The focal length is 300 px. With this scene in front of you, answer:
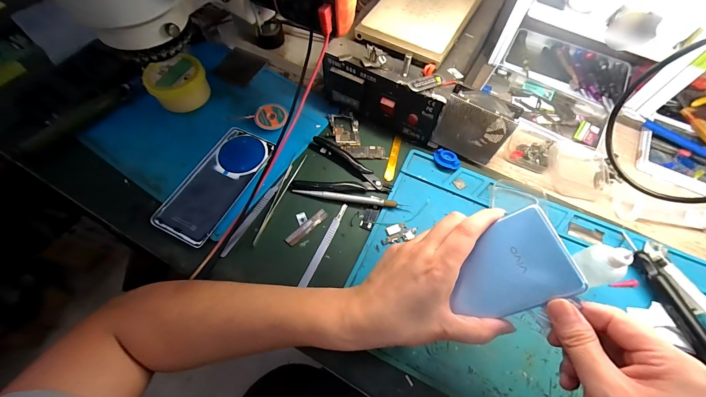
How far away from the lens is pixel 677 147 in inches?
16.42

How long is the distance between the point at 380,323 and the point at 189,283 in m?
0.19

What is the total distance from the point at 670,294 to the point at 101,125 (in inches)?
29.81

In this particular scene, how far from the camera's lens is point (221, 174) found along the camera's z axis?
15.07 inches

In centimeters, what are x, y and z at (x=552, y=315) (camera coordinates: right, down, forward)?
(15.1, 8.9, 22.7)

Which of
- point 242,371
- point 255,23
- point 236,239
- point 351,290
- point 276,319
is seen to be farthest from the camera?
point 242,371

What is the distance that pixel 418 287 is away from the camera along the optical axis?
245mm

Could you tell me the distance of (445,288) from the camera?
0.803 feet

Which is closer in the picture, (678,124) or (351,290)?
(351,290)

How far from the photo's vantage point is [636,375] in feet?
0.62

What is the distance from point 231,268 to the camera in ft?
1.10

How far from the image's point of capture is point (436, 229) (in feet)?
0.89

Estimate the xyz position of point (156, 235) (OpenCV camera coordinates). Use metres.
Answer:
(-0.231, 0.044, 0.351)

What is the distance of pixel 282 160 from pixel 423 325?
0.26m

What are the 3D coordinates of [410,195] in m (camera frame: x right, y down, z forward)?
(0.073, -0.004, 0.378)

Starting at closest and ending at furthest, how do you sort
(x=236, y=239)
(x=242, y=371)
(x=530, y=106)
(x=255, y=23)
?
(x=236, y=239) < (x=255, y=23) < (x=530, y=106) < (x=242, y=371)

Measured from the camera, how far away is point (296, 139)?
410mm

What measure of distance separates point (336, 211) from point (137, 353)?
0.749 ft

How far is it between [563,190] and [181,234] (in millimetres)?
479

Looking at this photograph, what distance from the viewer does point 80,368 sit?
0.23 metres

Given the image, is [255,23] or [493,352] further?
[255,23]

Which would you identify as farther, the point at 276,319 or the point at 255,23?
the point at 255,23

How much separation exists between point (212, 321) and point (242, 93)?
34.1cm
